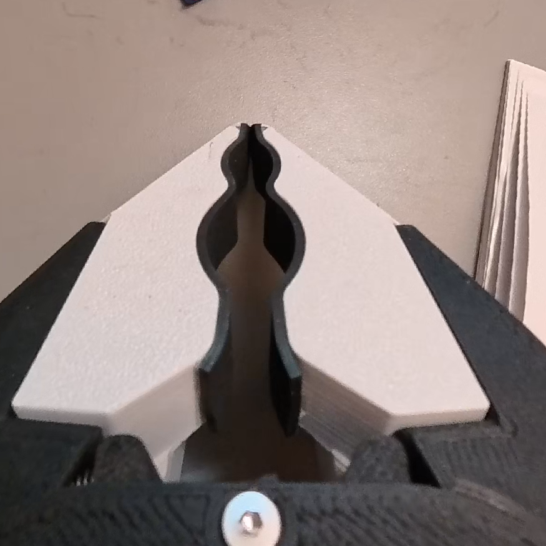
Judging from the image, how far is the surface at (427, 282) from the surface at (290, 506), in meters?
0.043 m
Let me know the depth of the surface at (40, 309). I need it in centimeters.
7.8 cm
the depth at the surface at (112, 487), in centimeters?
5.7 cm
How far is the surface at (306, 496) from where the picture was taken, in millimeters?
58 mm
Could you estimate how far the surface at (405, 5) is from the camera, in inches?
6.3 in
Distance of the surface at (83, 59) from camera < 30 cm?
yep
